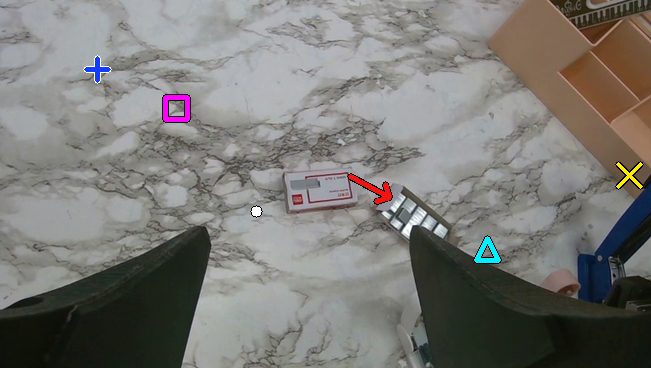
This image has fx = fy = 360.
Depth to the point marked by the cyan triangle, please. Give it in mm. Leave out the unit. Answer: 377
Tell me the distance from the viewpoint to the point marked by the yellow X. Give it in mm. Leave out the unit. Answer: 410
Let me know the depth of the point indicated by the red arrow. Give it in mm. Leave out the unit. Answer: 367
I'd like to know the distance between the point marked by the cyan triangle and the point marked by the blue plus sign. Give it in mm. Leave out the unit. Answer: 437
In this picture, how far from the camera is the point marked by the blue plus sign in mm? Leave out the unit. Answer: 360
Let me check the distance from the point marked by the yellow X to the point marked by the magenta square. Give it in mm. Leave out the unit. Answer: 502
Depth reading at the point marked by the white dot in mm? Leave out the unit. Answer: 348
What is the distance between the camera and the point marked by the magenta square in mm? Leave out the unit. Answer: 362
